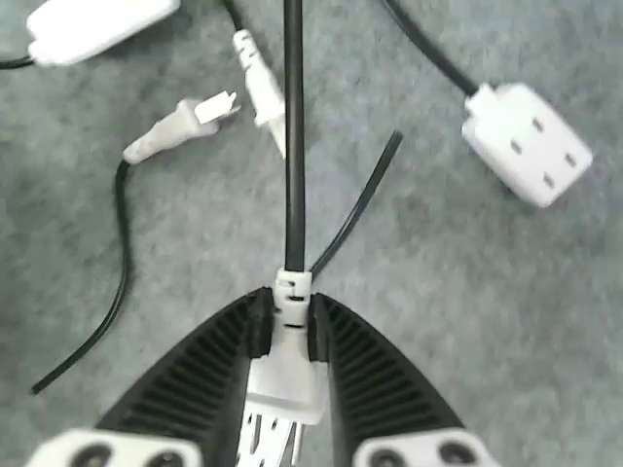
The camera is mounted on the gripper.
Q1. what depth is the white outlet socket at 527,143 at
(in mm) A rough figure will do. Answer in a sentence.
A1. The distance between the camera and the white outlet socket at 527,143 comes out to 182 mm.

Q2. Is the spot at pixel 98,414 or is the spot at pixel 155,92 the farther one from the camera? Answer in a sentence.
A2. Of the pair the spot at pixel 98,414 and the spot at pixel 155,92, the one farther out is the spot at pixel 98,414.

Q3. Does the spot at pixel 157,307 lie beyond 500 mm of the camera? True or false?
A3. false

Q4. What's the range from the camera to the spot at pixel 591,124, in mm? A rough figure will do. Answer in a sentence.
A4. The depth of the spot at pixel 591,124 is 203 mm.

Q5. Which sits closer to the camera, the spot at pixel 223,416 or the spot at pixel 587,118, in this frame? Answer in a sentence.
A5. Weighing the spot at pixel 223,416 against the spot at pixel 587,118 for camera distance, the nearer is the spot at pixel 223,416.

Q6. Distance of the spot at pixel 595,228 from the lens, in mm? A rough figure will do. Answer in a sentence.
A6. The range from the camera to the spot at pixel 595,228 is 216 mm.

